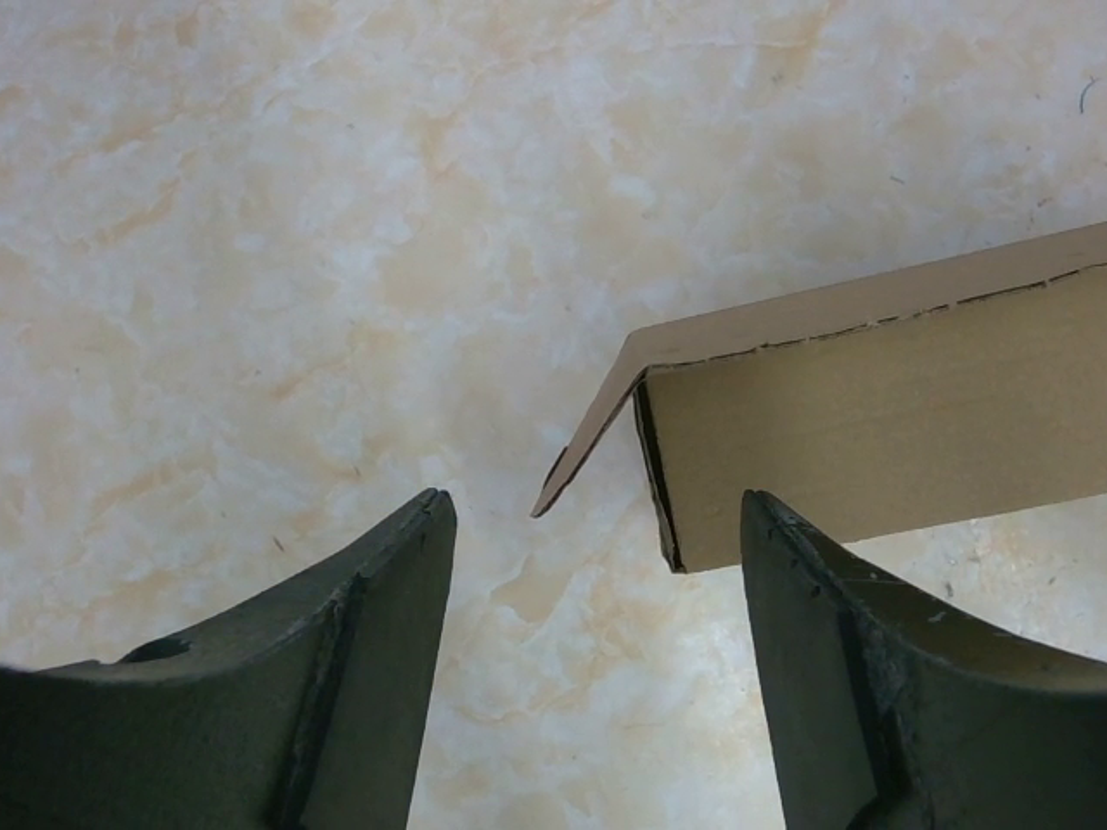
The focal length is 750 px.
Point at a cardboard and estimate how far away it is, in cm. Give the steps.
Pixel: (1075, 363)
Edges: (909, 268), (959, 519)
Size in pixels = √((959 - 909)² + (519 - 268)²) = 256 px
Real size ≈ 6.4 cm
Distance = focal length × real size / size in pixels = 750 × 6.4 / 256 = 18.8 cm
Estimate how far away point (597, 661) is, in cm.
36.7
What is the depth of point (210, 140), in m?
0.42
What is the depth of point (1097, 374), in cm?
18.5
